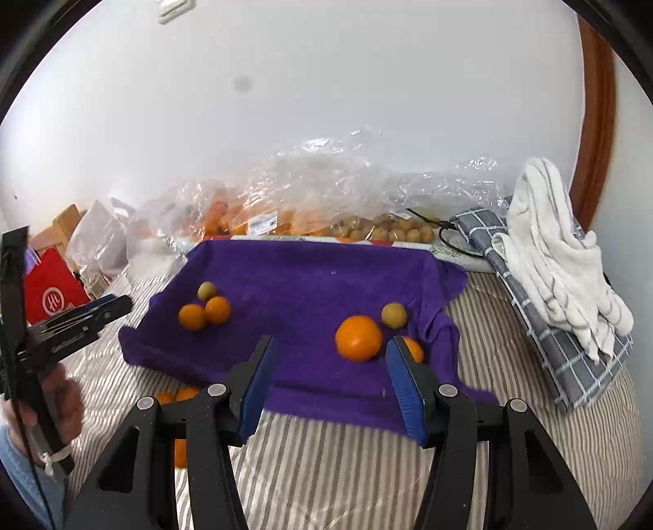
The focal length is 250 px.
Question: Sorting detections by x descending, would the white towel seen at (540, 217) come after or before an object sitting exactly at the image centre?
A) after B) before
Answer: B

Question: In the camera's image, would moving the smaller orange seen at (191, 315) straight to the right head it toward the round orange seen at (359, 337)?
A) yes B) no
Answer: A

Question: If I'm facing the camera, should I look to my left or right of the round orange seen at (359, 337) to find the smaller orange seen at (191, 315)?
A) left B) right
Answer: B

